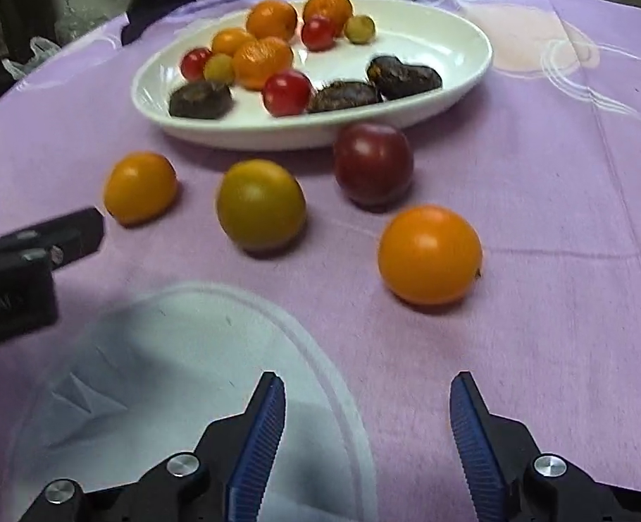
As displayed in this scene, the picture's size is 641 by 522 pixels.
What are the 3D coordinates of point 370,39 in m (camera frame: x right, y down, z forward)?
(0.038, -0.189, 0.335)

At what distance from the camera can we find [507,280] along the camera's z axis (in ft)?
0.552

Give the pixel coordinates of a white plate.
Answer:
(457, 76)

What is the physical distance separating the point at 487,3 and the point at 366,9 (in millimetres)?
143

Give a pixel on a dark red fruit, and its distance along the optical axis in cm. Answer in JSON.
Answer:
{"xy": [372, 164], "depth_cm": 18.6}

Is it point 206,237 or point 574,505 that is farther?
point 206,237

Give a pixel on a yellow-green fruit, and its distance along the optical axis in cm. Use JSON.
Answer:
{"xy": [262, 203], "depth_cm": 17.3}

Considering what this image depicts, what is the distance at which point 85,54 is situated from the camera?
451 mm

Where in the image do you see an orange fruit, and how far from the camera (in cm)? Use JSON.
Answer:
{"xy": [139, 187], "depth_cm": 20.4}

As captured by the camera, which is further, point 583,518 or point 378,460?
point 378,460

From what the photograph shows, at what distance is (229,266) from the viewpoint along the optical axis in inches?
7.52

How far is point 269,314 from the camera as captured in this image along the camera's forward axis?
0.564 feet

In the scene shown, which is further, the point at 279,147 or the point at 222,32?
the point at 222,32

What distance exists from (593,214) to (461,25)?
7.76 inches

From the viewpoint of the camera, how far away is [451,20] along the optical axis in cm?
30.0

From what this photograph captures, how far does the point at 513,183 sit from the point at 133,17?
0.521 m

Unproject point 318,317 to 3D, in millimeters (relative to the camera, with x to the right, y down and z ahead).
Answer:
(-1, 22, 168)

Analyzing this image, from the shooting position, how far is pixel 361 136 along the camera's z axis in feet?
0.621

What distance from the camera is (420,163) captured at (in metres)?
0.224

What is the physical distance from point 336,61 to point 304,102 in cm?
10.1

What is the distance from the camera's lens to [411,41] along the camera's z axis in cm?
32.2
